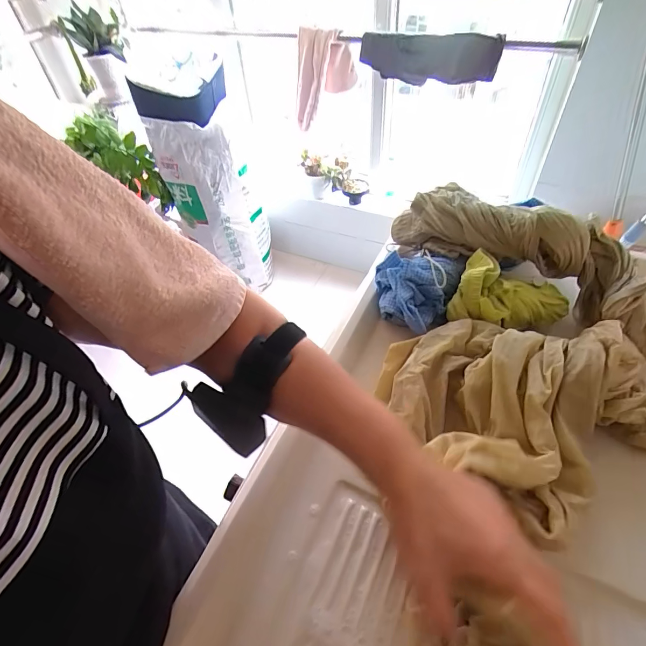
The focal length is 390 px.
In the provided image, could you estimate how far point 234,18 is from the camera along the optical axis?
5.274 feet

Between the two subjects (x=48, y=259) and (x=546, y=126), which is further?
(x=546, y=126)

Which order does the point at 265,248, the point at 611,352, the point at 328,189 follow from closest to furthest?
the point at 611,352
the point at 328,189
the point at 265,248

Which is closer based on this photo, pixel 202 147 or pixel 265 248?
pixel 202 147

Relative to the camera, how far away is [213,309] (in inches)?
11.02

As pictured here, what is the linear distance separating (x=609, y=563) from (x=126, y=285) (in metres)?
0.44

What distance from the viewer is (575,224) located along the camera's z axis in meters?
0.46

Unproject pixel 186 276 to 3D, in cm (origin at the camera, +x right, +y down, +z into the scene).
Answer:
(-9.2, -3.1, 26.4)

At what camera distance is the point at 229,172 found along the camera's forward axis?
4.876ft

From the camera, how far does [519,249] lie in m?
0.49

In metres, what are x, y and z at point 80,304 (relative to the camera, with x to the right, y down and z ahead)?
(-0.128, -0.010, 0.206)

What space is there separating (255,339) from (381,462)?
0.449 ft

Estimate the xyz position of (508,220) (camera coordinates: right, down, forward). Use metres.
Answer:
(0.232, -0.128, 0.487)

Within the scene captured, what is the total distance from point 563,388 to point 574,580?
0.545 feet

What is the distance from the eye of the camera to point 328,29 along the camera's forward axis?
1.37 m

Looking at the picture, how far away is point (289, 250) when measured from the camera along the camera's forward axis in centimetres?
203.7

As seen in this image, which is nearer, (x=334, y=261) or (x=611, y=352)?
(x=611, y=352)

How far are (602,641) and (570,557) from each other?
57 millimetres

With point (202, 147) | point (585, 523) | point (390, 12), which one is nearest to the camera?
point (585, 523)

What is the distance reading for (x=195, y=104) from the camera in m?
1.31

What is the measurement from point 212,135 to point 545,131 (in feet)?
4.20

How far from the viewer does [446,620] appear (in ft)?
0.90

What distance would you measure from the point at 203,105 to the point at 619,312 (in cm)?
135.5
